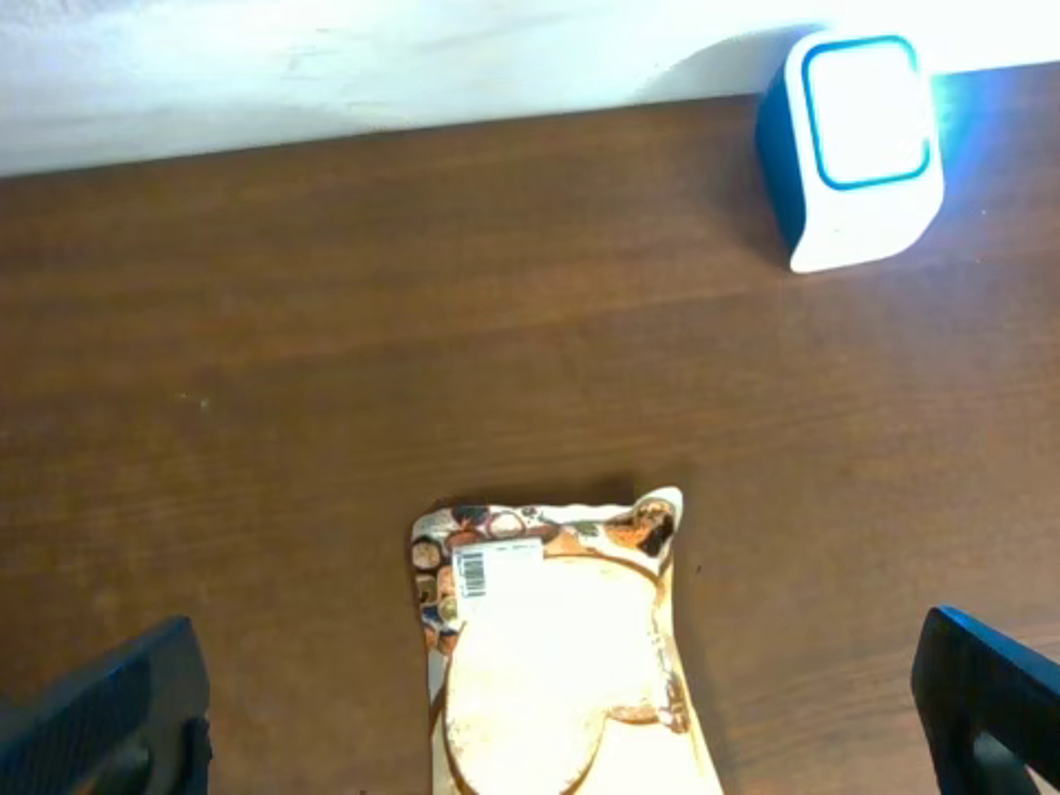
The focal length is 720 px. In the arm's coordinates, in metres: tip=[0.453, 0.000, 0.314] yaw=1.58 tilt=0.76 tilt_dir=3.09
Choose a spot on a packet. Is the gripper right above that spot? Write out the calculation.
Packet: at (555, 681)
Going straight down, the gripper lands at: (531, 629)
Error right in the picture ≈ 0.013 m
Error up in the picture ≈ -0.026 m
Picture right, in the arm's axes = (cos(yaw), sin(yaw)) = (cos(1.58), sin(1.58)) = (-0.009, 1.000)
Picture up, in the arm's axes = (-sin(yaw), cos(yaw)) = (-1.000, -0.009)
Move = error right × picture right + error up × picture up = 0.013 × (-0.009, 1.000) + (-0.026) × (-1.000, -0.009) = (0.026, 0.013) m
New position = tip + move = (0.453, 0.000) + (0.026, 0.013) = (0.479, 0.013) m
Distance to move = √(0.026² + 0.013²) = 0.029 m
Lined up (within 0.02 m)? 0.029 ≥ 0.02, so no
